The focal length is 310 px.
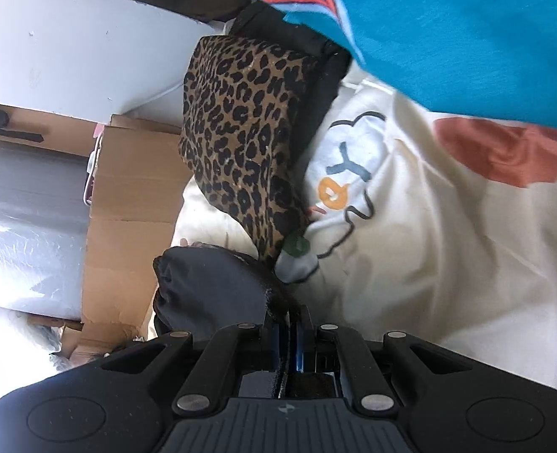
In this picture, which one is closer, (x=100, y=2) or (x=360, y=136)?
(x=360, y=136)

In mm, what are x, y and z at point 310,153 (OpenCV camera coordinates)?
(30, -68, 288)

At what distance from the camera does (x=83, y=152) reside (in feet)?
2.722

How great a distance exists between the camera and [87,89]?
1.510ft

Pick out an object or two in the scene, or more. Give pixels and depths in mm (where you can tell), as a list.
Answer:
- sheet [438,247]: 164 mm
- teal patterned garment [459,28]: 83 mm
- leopard-print cloth [241,142]: 331 mm
- black garment [216,285]

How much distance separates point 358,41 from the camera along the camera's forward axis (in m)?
0.145

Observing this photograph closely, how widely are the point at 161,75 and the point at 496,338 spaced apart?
588 millimetres

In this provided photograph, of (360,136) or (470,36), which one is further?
(360,136)

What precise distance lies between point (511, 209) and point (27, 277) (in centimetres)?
109.1

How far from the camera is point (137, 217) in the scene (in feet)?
2.147

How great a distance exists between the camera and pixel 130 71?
470mm

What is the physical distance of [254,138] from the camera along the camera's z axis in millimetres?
314

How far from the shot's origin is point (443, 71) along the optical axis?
11.0 centimetres

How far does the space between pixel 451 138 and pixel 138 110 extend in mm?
535

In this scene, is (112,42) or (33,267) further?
(33,267)

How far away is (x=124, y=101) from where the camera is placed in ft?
1.644

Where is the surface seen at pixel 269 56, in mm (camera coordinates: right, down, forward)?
(-11, -180, 299)

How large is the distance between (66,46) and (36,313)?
90.8 centimetres
